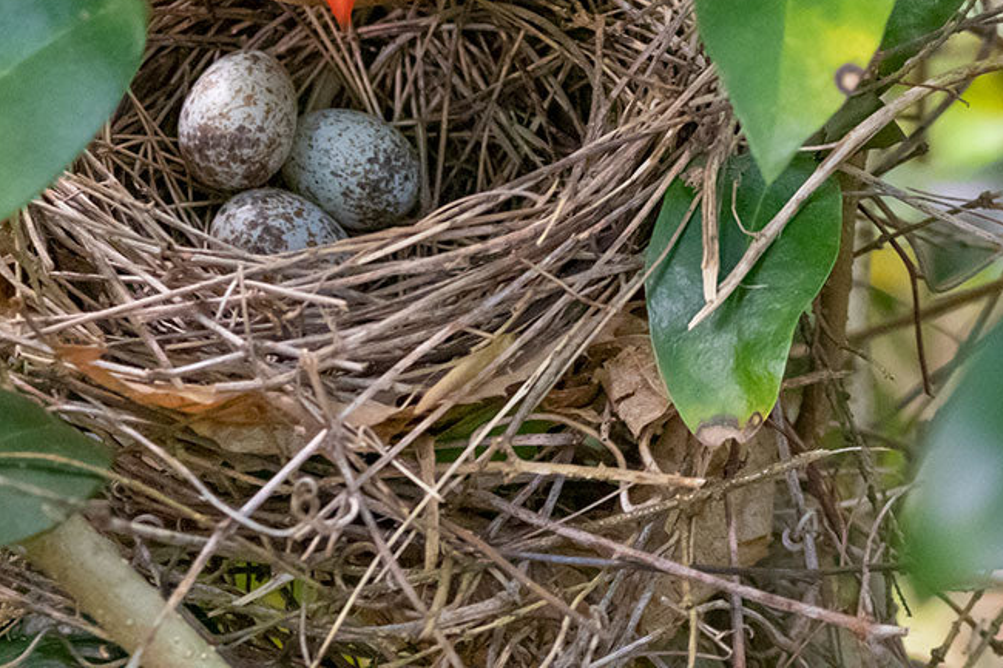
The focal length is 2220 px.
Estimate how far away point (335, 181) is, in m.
0.452
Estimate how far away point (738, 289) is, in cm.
34.4
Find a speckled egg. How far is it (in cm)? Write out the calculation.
Pixel: (272, 222)
Endpoints: (210, 221), (344, 229)
Apparent size = √((344 − 210)² + (229 − 221)²) = 134 px
True size ≈ 2.6 cm
Distance from the camera = focal length × true size ÷ apparent size = 2220 × 2.6 ÷ 134 = 43.1 cm
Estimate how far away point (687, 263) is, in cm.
35.5
